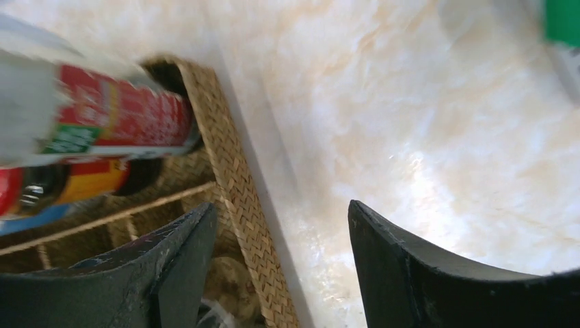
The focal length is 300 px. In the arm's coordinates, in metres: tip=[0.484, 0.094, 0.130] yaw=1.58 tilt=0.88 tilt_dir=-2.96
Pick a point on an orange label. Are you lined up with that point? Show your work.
Orange label: at (97, 178)
Spot straight below the gripper: (309, 188)
Offset right in the picture ≈ -0.145 m
Offset up in the picture ≈ 0.010 m
Picture right, in the arm's axes = (cos(yaw), sin(yaw)) = (cos(1.58), sin(1.58)) = (-0.009, 1.000)
Picture up, in the arm's axes = (-sin(yaw), cos(yaw)) = (-1.000, -0.009)
Move = offset right × picture right + offset up × picture up = -0.145 × (-0.009, 1.000) + 0.010 × (-1.000, -0.009) = (-0.009, -0.145) m
Goal = tip + move = (0.484, 0.094) + (-0.009, -0.145) = (0.475, -0.051) m
Distance to move = √((-0.009)² + (-0.145)²) = 0.145 m
Lined up (within 0.02 m)? 0.145 ≥ 0.02, so no
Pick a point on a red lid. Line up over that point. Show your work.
Red lid: at (9, 187)
Spot straight below the gripper: (309, 188)
Offset right in the picture ≈ -0.144 m
Offset up in the picture ≈ 0.008 m
Picture right, in the arm's axes = (cos(yaw), sin(yaw)) = (cos(1.58), sin(1.58)) = (-0.009, 1.000)
Picture up, in the arm's axes = (-sin(yaw), cos(yaw)) = (-1.000, -0.009)
Move = offset right × picture right + offset up × picture up = -0.144 × (-0.009, 1.000) + 0.008 × (-1.000, -0.009) = (-0.007, -0.144) m
Goal = tip + move = (0.484, 0.094) + (-0.007, -0.144) = (0.477, -0.050) m
Distance to move = √((-0.007)² + (-0.144)²) = 0.144 m
Lined up before the move (within 0.02 m)? 0.144 ≥ 0.02, so no
